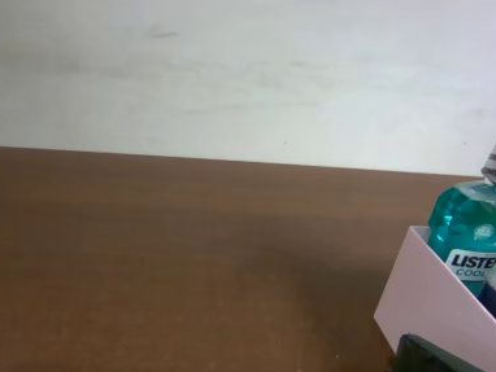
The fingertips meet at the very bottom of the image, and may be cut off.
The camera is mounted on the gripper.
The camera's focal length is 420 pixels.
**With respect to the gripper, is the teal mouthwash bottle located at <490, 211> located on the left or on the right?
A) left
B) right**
B

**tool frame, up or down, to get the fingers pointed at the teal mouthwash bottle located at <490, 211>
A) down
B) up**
A

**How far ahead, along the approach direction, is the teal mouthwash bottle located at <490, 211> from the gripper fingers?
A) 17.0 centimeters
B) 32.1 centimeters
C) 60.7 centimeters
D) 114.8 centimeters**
A

